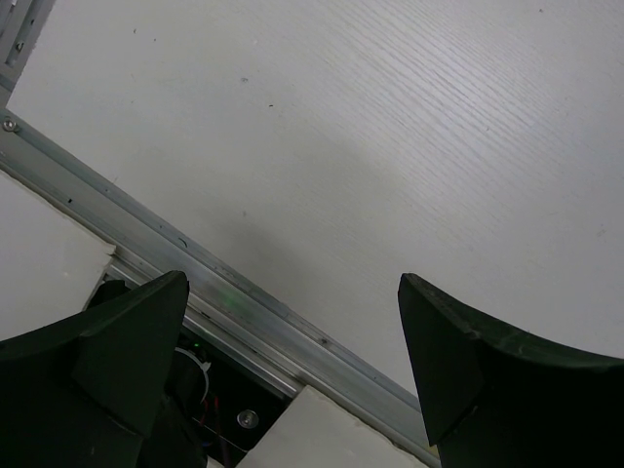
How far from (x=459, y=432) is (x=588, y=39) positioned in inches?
11.89

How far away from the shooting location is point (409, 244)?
1.012 feet

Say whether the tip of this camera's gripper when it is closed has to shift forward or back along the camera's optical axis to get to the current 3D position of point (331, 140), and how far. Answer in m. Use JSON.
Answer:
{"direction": "forward", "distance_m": 0.146}

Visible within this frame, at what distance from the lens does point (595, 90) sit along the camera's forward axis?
0.894ft

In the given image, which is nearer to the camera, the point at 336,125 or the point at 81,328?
the point at 81,328

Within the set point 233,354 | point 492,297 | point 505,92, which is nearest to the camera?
point 505,92

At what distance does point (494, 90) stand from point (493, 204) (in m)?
0.084

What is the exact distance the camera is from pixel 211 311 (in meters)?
0.340

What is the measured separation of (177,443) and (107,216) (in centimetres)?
19.7

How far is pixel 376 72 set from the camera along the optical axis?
28.2 centimetres

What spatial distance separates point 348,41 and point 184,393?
295 millimetres

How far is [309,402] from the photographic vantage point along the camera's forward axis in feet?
1.125

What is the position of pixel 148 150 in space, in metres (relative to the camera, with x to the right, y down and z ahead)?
(-0.126, -0.071, 0.309)

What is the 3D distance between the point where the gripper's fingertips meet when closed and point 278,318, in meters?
0.193

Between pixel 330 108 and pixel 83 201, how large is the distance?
0.223 meters

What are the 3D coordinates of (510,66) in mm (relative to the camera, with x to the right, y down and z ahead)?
(149, -124, 274)

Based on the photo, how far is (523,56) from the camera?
0.271m

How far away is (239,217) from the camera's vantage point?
0.315m

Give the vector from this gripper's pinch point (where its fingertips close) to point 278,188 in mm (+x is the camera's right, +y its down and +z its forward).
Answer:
(-16, -56, 158)

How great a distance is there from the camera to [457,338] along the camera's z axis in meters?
0.092

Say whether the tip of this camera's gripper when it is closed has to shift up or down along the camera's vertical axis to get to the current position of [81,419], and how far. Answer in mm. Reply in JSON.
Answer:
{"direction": "down", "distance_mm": 23}

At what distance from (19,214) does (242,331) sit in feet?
0.706

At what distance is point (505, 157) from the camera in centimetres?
28.8

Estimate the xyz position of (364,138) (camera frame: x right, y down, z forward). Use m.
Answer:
(0.046, -0.076, 0.293)

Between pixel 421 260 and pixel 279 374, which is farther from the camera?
pixel 279 374

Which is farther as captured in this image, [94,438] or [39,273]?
[39,273]

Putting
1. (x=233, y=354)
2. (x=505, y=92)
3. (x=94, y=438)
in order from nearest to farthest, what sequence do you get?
(x=94, y=438)
(x=505, y=92)
(x=233, y=354)
